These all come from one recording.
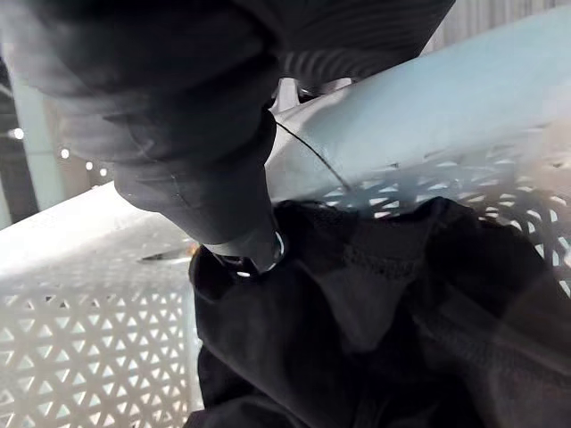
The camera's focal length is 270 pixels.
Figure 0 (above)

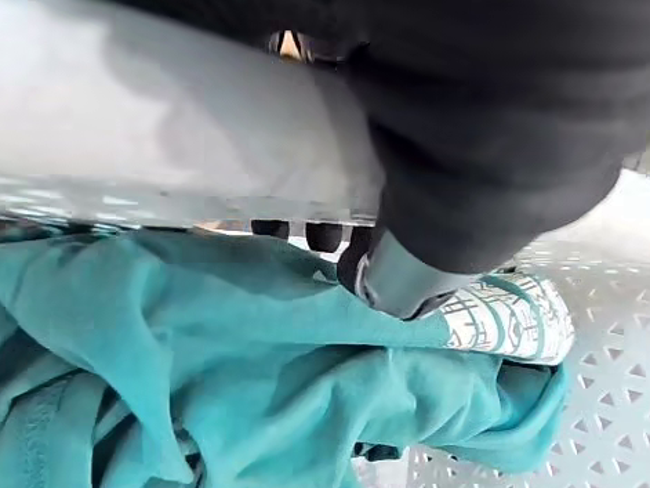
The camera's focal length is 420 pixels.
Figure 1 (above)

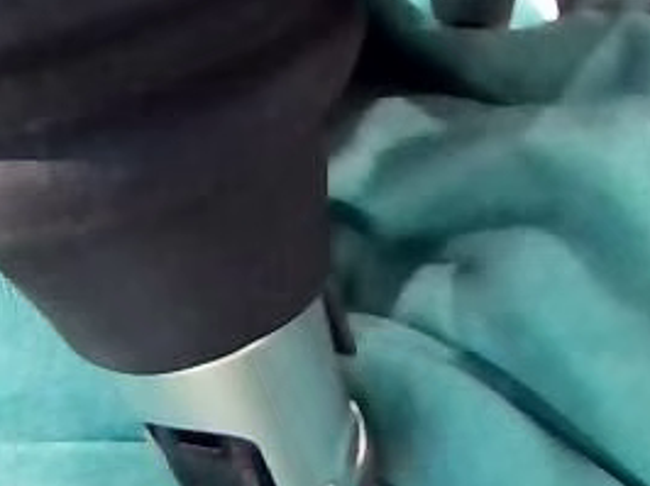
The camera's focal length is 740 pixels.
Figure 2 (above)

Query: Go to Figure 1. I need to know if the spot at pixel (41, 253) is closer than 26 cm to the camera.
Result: Yes.
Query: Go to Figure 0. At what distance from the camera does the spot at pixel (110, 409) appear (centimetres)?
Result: 19.0 cm.
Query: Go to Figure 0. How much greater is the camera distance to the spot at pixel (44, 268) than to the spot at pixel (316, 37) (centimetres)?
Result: 6.4 cm.
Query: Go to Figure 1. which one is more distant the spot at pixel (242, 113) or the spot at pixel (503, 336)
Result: The spot at pixel (503, 336).
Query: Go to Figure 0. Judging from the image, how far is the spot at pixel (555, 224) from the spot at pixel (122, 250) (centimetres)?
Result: 19.6 cm.
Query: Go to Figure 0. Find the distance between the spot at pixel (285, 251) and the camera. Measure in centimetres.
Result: 10.1 cm.
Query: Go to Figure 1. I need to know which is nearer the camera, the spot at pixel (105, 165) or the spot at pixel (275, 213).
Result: The spot at pixel (105, 165).
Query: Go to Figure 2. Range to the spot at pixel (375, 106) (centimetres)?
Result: 9.7 cm.
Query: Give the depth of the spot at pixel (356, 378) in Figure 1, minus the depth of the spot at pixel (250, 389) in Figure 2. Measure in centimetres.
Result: 6.6 cm.
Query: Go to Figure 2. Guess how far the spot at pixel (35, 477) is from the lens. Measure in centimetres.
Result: 8.8 cm.
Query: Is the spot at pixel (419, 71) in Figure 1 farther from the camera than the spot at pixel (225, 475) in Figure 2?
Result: No.
